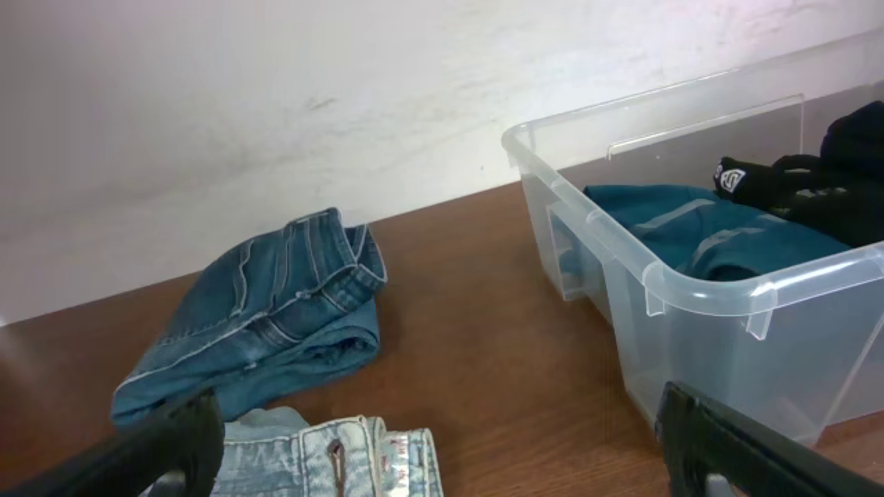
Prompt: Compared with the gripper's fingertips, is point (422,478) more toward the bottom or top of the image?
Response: Point (422,478) is nearer the bottom of the image than the gripper's fingertips.

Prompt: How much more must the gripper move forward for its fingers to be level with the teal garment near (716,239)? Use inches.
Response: Still 7.1 in.

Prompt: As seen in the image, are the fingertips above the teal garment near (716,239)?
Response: No.

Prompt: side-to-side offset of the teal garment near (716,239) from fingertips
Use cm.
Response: From here, 17.0 cm to the right.

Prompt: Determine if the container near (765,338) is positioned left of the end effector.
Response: no

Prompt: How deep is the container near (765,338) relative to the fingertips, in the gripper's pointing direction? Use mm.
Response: Looks like 77 mm.

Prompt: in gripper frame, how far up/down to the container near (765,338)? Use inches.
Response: Move 1.6 in down.

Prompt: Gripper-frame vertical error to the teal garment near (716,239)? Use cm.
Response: You'd move 4.5 cm down.

